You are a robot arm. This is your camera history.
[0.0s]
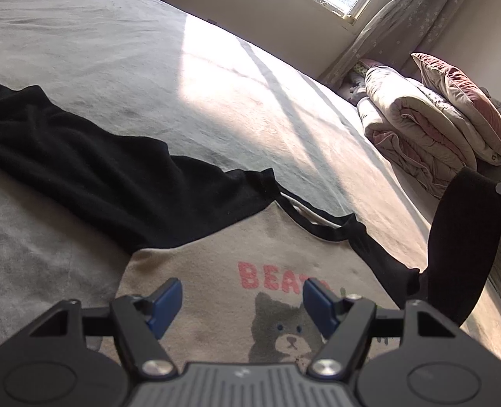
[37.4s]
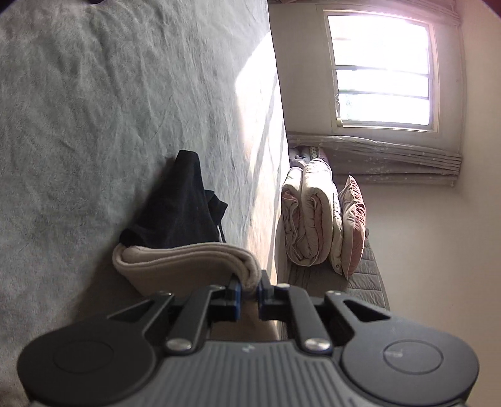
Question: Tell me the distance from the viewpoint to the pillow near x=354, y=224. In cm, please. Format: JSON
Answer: {"estimate_cm": 121.0}

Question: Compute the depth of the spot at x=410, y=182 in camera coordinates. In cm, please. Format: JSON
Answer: {"estimate_cm": 243.6}

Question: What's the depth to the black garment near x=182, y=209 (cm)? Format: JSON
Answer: {"estimate_cm": 22.5}

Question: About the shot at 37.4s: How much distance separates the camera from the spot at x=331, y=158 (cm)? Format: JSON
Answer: {"estimate_cm": 250.5}

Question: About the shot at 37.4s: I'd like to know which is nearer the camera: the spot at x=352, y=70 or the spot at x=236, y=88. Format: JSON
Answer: {"estimate": "spot at x=236, y=88"}

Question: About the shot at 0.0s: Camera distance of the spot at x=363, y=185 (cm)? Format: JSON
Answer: {"estimate_cm": 59.1}

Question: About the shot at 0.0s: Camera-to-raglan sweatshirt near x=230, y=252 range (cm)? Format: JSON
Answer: {"estimate_cm": 25.6}

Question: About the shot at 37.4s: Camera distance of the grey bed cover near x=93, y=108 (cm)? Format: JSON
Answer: {"estimate_cm": 13.8}

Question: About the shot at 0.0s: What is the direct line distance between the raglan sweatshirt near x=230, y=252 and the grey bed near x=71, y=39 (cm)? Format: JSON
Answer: {"estimate_cm": 51.4}

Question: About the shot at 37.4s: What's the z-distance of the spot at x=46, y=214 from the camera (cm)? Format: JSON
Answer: {"estimate_cm": 10.5}

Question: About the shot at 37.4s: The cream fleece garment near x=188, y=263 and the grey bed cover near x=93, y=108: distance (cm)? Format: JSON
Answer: {"estimate_cm": 13.5}

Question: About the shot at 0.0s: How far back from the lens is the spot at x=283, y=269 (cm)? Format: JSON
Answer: {"estimate_cm": 27.7}

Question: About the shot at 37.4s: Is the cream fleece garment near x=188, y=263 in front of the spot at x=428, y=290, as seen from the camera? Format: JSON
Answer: {"estimate": true}

